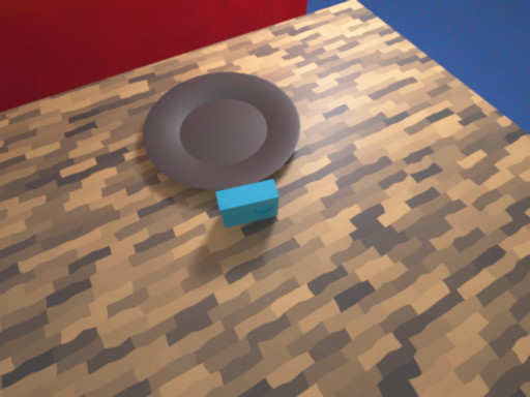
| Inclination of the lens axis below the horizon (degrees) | 61 degrees |
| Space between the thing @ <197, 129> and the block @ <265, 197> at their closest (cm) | 1.7 cm |
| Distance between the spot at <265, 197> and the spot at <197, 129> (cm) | 17.5 cm |
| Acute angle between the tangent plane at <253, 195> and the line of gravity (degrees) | 90 degrees |
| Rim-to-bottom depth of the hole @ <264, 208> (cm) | 0.3 cm |
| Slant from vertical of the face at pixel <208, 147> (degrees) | 90 degrees |
